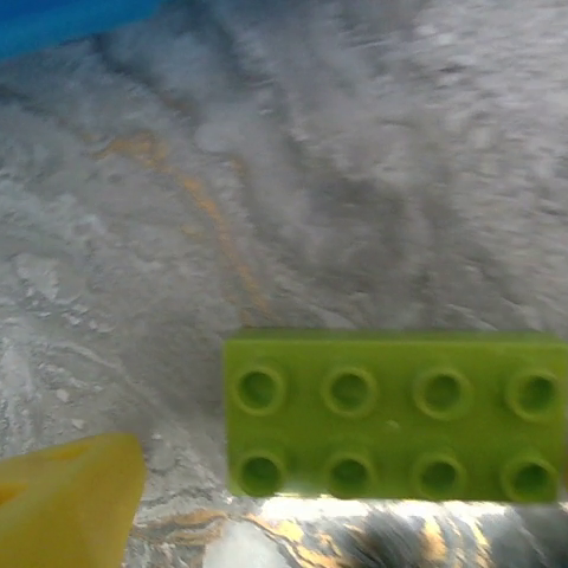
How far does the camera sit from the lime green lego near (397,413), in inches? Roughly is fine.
The lime green lego near (397,413) sits about 3 inches away.
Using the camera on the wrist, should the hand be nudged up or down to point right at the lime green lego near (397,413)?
It has to go up to point at the lime green lego near (397,413).
